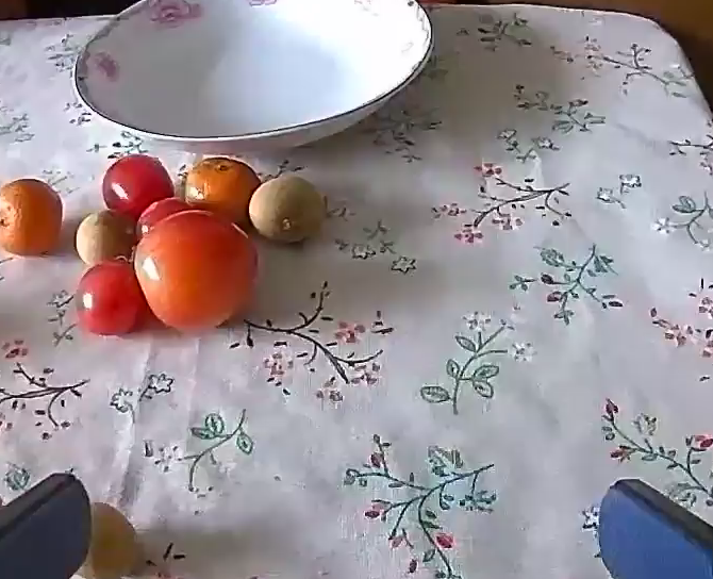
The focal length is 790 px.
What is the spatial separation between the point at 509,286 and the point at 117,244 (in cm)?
15.7

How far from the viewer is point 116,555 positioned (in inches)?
8.54

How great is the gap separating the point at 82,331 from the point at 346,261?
110mm

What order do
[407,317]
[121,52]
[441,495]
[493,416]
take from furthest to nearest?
[121,52]
[407,317]
[493,416]
[441,495]

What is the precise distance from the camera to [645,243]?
1.034 ft

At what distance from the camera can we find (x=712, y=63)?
480 millimetres

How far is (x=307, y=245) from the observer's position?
0.329 m

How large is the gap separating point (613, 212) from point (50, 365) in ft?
0.790

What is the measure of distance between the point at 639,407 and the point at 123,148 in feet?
0.899

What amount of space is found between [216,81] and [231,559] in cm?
27.1

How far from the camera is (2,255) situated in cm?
33.1

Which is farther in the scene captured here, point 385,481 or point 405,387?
point 405,387

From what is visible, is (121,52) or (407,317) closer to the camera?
(407,317)

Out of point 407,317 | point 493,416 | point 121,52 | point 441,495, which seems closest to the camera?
point 441,495

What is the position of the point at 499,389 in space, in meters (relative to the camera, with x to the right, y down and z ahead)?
(0.050, 0.035, 0.272)

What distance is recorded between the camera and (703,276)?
0.296 meters

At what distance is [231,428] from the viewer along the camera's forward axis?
266mm

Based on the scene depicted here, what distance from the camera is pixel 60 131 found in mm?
401

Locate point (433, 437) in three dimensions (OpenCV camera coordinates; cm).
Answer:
(2.6, 4.9, 25.9)

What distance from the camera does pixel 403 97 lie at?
0.405m

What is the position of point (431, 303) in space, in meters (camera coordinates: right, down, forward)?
(0.029, 0.005, 0.303)

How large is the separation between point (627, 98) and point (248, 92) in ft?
0.655

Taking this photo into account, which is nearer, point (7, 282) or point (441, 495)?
point (441, 495)
